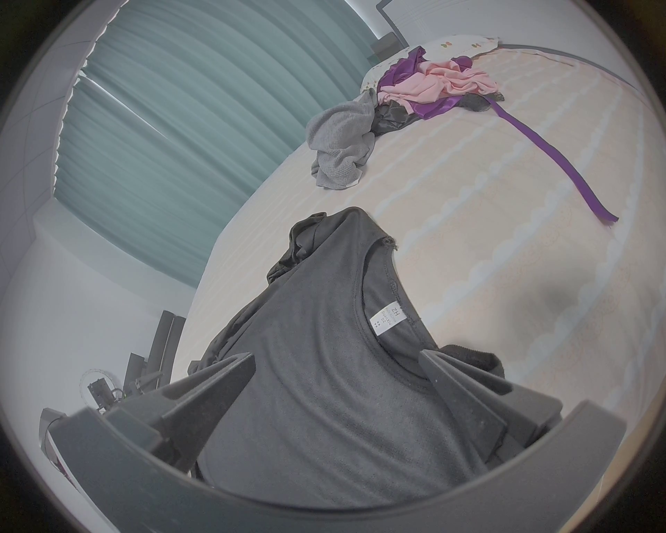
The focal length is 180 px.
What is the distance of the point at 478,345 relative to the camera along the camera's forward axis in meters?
0.103

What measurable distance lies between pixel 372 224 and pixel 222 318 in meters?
0.445

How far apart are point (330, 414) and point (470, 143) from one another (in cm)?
37.8

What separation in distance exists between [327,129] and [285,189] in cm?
33.1

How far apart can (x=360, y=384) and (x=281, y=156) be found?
5.344 feet

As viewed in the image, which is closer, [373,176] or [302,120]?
[373,176]

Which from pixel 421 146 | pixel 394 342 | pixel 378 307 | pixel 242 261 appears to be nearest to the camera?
pixel 394 342

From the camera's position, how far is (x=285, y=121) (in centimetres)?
113.2

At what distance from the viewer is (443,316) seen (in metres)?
0.131

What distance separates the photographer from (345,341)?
176 mm

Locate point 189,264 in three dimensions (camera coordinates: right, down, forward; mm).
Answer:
(-1802, -35, 1896)

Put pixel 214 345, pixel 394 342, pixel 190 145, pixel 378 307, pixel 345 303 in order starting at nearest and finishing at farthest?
pixel 394 342
pixel 378 307
pixel 345 303
pixel 214 345
pixel 190 145

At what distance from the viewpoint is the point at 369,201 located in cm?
26.3

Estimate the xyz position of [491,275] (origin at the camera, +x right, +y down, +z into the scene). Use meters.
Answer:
(0.130, 0.007, 0.118)

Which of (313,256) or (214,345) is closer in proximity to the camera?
(313,256)

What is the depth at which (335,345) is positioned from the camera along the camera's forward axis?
18.0cm

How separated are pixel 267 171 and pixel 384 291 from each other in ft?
5.272

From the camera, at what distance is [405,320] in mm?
151

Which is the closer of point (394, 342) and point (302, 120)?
point (394, 342)

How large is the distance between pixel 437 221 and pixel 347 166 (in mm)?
189

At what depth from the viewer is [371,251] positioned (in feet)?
0.662

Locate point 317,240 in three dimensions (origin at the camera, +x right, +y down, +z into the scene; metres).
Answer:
(-0.021, -0.039, 0.258)

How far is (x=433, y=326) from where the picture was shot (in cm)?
13.3
